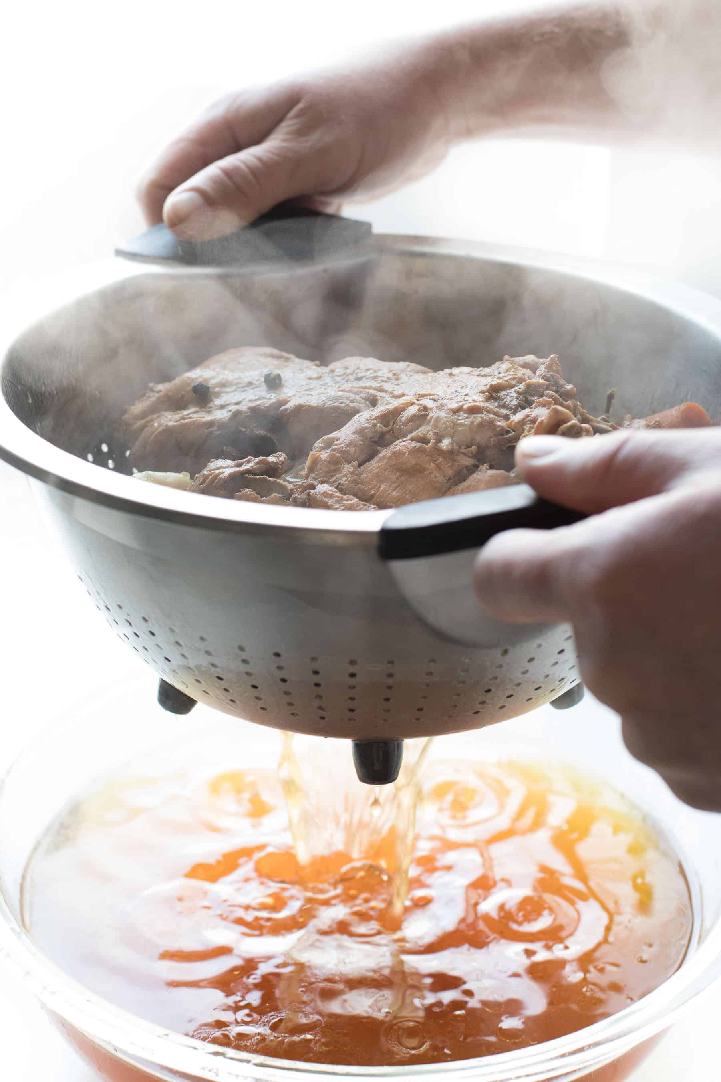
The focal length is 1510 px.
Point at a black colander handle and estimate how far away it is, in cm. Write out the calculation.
Pixel: (256, 240)
Opposite edges: (116, 253), (371, 232)
Span in pixels = sqrt((371 - 116)^2 + (253 - 232)^2) = 256 px
Physical span: about 10.5 cm
Depth = focal length * physical span / span in pixels = 1510 * 10.5 / 256 = 61.9 cm
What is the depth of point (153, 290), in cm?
60.4
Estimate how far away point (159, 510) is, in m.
0.441
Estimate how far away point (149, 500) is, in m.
0.442
